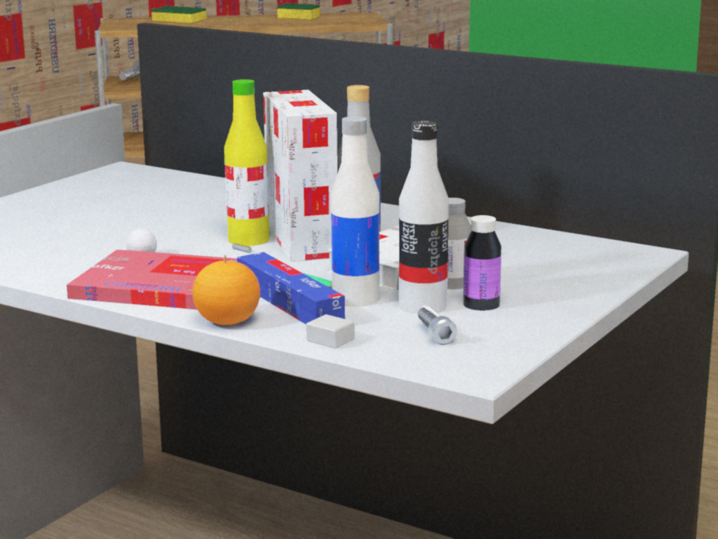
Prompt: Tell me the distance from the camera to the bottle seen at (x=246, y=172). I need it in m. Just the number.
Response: 1.91

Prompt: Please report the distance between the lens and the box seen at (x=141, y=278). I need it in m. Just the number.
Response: 1.74

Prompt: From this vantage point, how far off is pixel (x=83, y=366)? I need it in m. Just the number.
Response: 2.44

